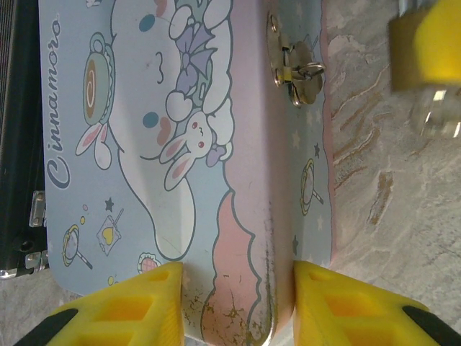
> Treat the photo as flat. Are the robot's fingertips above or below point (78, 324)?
above
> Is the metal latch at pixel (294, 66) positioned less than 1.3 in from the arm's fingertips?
no
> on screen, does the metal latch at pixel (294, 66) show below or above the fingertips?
above
